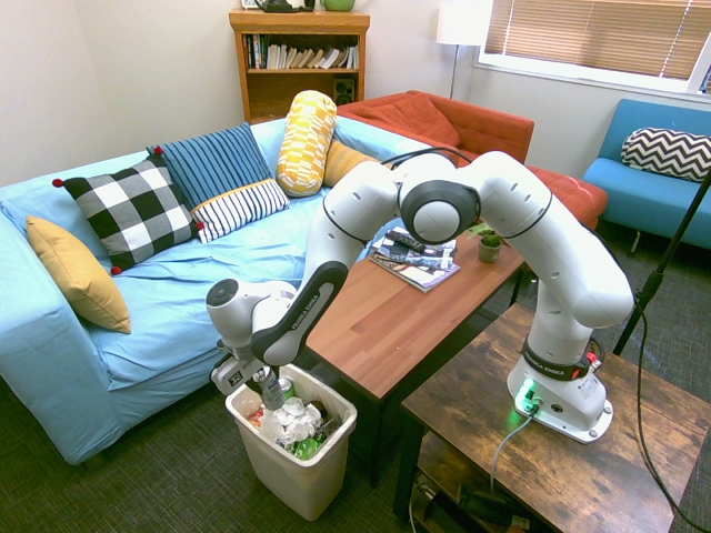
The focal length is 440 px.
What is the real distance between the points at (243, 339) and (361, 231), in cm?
34.7
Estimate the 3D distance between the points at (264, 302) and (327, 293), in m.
0.15
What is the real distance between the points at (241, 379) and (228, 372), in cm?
5.2
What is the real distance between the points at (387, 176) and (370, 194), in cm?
4.2
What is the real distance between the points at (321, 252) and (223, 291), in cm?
22.7
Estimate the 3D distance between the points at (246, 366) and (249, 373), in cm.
2.5
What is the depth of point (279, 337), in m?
0.80
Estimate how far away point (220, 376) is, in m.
0.93
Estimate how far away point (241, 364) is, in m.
0.96
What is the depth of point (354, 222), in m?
0.75
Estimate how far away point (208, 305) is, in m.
0.85
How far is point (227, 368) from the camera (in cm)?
93.8
